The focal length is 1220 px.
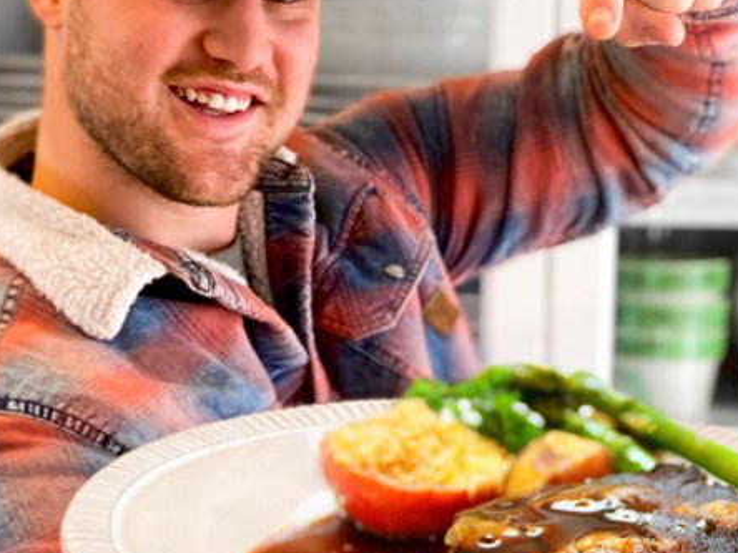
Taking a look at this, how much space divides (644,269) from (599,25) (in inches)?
32.7

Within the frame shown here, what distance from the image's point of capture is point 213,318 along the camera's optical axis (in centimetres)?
69

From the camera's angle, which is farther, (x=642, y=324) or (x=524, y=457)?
(x=642, y=324)

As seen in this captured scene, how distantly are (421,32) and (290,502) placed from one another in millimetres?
596

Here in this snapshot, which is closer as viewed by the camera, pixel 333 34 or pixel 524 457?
pixel 524 457

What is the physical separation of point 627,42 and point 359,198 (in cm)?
27

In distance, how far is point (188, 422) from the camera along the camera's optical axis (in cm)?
67

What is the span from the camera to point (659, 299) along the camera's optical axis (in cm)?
129

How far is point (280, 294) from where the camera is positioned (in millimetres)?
723

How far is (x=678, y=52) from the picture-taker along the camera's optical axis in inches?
29.3

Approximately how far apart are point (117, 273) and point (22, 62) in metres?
0.62

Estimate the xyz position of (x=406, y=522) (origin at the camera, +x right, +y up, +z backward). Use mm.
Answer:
(18, -120, -597)

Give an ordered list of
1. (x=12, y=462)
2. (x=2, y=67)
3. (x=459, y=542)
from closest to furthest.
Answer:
(x=459, y=542) < (x=12, y=462) < (x=2, y=67)

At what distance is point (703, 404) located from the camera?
52.4 inches

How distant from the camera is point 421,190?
2.70 ft

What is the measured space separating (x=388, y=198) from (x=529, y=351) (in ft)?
1.44

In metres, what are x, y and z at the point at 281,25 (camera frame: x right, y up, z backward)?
(-0.05, 0.13, -0.65)

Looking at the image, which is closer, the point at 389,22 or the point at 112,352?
the point at 112,352

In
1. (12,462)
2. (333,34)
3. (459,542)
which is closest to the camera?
(459,542)

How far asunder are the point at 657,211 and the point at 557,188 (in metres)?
0.42

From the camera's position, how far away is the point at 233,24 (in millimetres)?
636

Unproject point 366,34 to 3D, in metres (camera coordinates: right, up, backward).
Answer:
(0.00, 0.20, -0.98)

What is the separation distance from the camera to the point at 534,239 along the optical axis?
91 cm
